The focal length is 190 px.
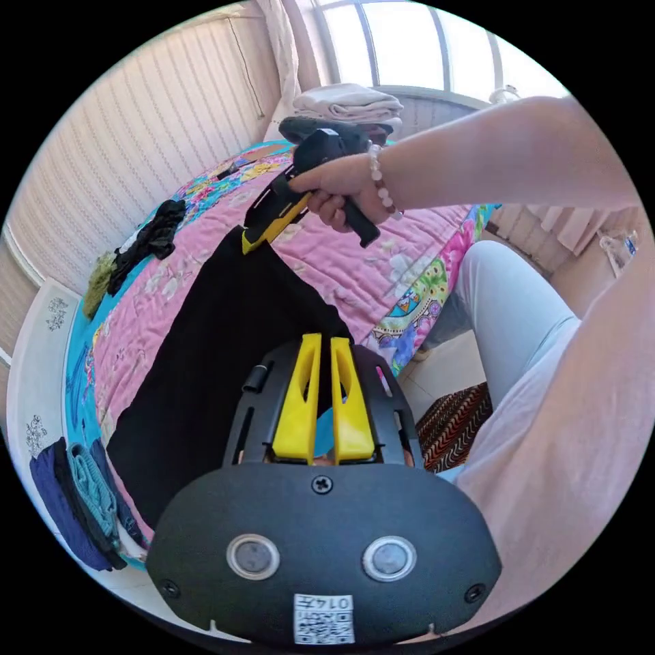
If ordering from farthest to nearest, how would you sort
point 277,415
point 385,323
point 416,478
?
point 385,323, point 277,415, point 416,478

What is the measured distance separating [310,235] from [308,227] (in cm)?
3.7

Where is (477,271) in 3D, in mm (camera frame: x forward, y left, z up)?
(333, -317, 135)

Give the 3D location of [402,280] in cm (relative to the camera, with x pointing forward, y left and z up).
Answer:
(34.0, -13.4, 10.1)

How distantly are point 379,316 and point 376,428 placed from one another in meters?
0.27

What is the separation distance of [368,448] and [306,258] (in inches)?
14.96

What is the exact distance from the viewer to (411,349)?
1.149 feet

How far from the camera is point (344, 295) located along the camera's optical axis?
32.7cm

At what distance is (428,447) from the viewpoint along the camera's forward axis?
0.43 metres

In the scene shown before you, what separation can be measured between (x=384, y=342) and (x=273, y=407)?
0.27 metres

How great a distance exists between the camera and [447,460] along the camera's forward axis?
0.30 meters

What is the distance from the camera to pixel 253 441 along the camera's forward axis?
0.200 feet

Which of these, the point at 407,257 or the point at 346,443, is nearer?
the point at 346,443

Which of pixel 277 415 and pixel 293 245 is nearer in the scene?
pixel 277 415

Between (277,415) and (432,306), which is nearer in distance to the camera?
(277,415)

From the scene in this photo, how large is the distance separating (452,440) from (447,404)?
22.0 centimetres

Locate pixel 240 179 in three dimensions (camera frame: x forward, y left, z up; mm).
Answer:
(743, 474, 808)

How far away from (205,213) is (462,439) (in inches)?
45.23

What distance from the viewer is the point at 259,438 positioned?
6.2 cm

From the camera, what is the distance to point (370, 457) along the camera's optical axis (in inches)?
2.38

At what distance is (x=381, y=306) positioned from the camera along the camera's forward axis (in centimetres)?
32.3

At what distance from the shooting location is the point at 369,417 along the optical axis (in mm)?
73

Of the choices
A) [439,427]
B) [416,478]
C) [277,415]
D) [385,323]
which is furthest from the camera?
[439,427]
